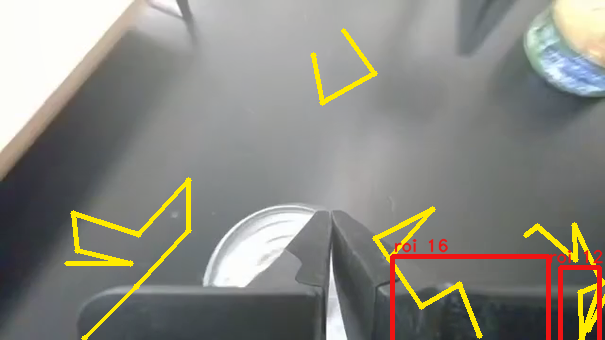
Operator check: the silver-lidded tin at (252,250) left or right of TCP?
left
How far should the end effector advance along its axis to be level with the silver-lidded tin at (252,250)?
6.0 centimeters
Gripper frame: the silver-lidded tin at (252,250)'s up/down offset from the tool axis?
down: 5.1 centimeters
